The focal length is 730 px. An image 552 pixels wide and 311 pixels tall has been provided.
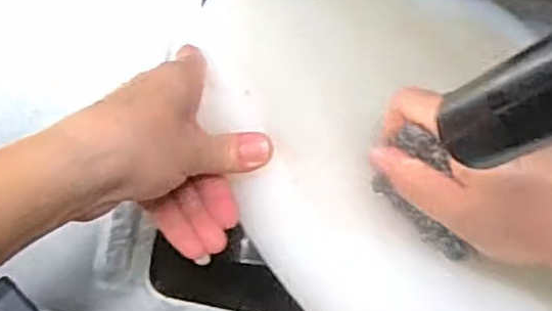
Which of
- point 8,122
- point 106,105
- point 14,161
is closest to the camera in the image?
point 14,161

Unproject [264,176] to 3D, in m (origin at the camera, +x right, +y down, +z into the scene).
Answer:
(-0.007, 0.011, 0.384)

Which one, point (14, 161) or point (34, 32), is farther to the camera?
point (34, 32)

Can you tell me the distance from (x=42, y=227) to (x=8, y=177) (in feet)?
0.094

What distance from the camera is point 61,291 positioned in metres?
0.556

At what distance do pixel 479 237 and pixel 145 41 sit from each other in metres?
0.262

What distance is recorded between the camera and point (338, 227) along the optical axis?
387 mm

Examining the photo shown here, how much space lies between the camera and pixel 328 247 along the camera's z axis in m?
0.387

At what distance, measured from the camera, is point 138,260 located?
0.507m

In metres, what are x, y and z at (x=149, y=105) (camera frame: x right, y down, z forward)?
(-0.060, -0.024, 0.341)

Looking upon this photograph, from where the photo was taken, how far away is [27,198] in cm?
30.2

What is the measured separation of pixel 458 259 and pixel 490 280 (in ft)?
0.062

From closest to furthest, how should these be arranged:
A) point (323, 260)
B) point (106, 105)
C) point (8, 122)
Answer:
point (106, 105) → point (323, 260) → point (8, 122)

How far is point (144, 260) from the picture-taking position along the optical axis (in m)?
0.508

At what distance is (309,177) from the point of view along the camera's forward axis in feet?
1.260

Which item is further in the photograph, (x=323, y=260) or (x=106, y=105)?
(x=323, y=260)

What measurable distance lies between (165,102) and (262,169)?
6.8cm

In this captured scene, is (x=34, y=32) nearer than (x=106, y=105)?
No

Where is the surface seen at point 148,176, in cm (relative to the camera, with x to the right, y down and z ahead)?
(-6.0, 1.0, 33.9)

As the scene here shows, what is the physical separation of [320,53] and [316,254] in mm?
152

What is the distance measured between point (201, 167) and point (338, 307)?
0.338ft

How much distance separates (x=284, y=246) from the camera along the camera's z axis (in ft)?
1.278

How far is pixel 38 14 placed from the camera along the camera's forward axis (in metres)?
0.496
